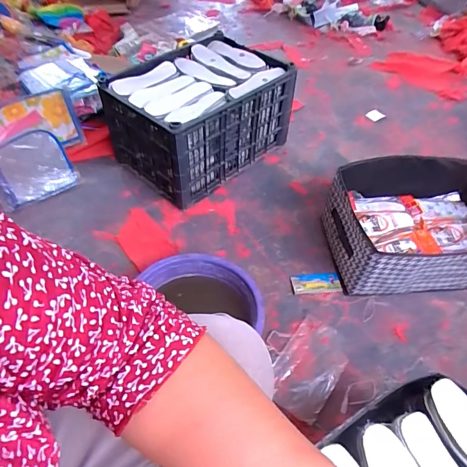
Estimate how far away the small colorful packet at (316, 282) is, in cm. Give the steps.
Opposite edges: (291, 285), (340, 282)
True size ≈ 12.3 cm
Apparent size = sqrt((340 - 291)^2 + (285 - 282)^2) = 49 px
Focal length ≈ 380 px
Distance from the camera = focal length * true size / apparent size = 380 * 12.3 / 49 = 95.4 cm
